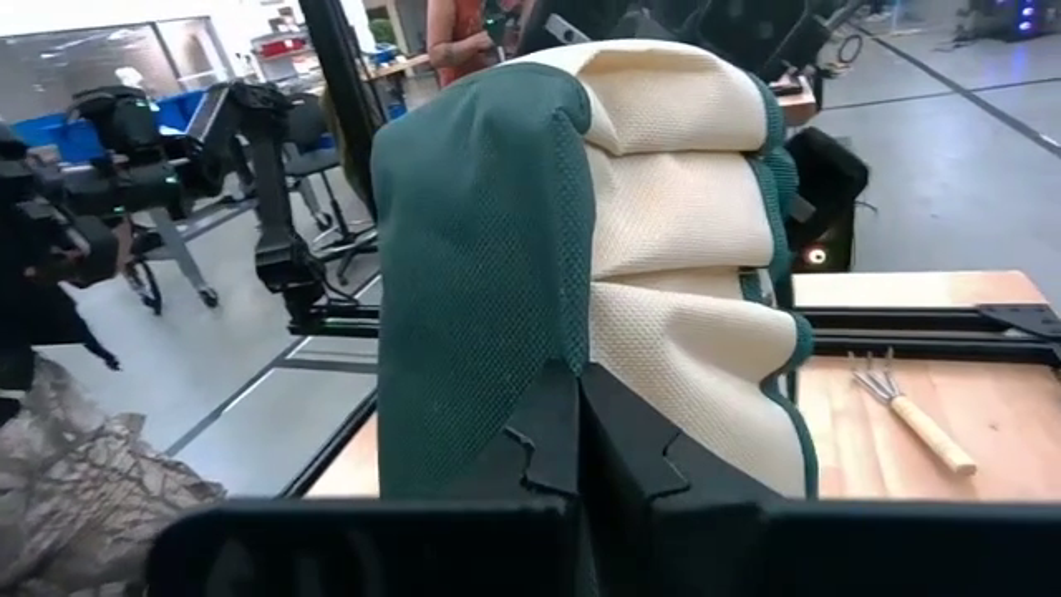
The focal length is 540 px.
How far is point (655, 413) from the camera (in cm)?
8.1
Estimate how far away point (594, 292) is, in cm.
11.6
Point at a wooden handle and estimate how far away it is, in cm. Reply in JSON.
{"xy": [934, 436], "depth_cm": 45.8}
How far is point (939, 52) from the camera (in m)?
5.112
